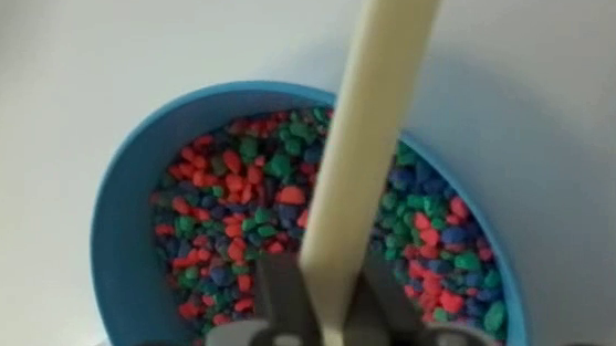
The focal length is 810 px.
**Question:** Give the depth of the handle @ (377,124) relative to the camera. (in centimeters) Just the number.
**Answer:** 14.7

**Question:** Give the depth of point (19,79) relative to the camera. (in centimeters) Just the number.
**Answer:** 40.2

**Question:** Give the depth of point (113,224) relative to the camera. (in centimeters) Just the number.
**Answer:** 32.4

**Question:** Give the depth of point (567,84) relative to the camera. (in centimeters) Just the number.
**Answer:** 29.5

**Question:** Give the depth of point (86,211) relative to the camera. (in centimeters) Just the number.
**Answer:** 41.0

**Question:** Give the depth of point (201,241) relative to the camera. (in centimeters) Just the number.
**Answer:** 33.2

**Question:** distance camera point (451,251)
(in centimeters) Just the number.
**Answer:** 28.7

